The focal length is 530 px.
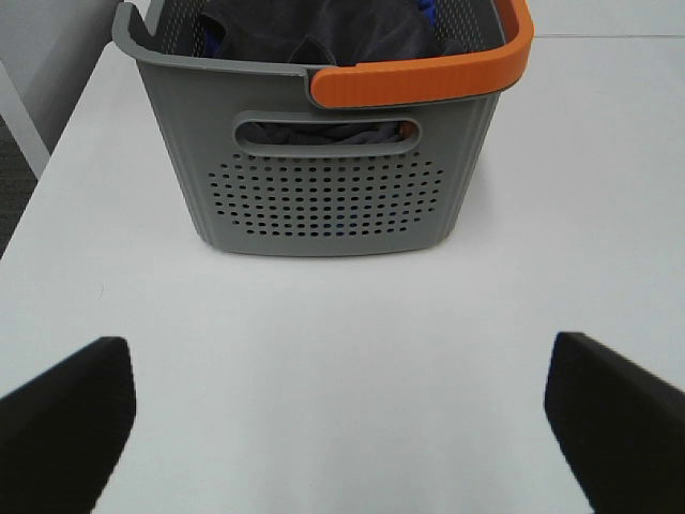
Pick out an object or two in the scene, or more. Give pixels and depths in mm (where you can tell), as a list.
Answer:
- white table (343, 311): 414 mm
- towel (343, 36): 568 mm
- gray basket (322, 205): 390 mm
- bright blue cloth (427, 10)

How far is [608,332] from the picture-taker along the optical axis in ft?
1.339

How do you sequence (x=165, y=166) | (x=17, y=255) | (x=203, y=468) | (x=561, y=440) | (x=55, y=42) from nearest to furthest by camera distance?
1. (x=561, y=440)
2. (x=203, y=468)
3. (x=17, y=255)
4. (x=165, y=166)
5. (x=55, y=42)

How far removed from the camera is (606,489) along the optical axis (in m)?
0.100

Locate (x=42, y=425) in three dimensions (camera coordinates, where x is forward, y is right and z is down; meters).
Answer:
(0.086, -0.048, 0.031)

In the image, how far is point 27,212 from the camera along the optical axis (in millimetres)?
476

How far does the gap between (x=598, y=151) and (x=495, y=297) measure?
0.760ft

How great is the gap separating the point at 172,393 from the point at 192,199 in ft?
0.460

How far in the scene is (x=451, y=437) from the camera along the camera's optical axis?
1.153 ft

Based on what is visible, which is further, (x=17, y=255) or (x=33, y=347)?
(x=17, y=255)

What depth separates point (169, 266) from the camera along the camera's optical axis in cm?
43.9

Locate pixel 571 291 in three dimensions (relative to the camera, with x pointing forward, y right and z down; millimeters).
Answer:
(432, 187, 47)

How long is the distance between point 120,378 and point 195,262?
1.107ft

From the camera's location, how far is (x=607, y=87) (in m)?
0.628

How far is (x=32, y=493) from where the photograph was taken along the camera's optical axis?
0.272ft

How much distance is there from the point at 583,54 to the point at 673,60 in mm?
112

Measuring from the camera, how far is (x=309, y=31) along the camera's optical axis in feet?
1.899

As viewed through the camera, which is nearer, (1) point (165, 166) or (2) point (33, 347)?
(2) point (33, 347)
